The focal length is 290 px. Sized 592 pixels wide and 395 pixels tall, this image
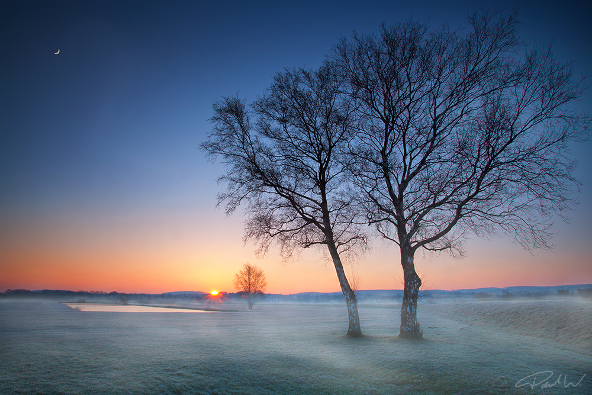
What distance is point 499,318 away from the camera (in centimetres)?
2545

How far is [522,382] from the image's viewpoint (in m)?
8.16

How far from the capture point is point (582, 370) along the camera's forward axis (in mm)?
9375

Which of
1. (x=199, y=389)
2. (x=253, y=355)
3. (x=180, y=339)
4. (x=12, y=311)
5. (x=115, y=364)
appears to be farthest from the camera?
(x=12, y=311)

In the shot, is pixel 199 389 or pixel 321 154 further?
pixel 321 154

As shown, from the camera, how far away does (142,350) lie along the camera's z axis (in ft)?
38.6

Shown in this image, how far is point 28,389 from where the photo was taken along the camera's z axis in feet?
22.2

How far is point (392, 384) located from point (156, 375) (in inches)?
259

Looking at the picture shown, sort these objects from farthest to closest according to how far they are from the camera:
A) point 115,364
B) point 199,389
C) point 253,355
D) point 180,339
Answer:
point 180,339 > point 253,355 > point 115,364 > point 199,389

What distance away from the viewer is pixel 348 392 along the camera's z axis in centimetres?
745

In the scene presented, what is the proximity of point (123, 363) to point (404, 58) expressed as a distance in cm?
1788

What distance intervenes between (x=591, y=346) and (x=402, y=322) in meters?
8.92

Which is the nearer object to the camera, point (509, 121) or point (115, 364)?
point (115, 364)

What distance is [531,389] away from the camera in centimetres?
770

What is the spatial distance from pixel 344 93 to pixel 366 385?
47.0 ft

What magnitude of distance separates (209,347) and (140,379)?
5.34 metres

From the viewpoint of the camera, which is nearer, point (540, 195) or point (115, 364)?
point (115, 364)

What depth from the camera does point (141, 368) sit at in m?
8.87

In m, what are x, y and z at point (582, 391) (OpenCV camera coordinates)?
(7.48, 5.06, 7.59)

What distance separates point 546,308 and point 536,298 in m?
37.7

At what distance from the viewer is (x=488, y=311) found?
30234 millimetres

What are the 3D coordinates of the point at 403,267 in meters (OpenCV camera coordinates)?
(5.50, 3.58, 14.87)

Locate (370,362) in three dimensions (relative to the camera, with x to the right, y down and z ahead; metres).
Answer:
(2.62, 5.78, 10.17)
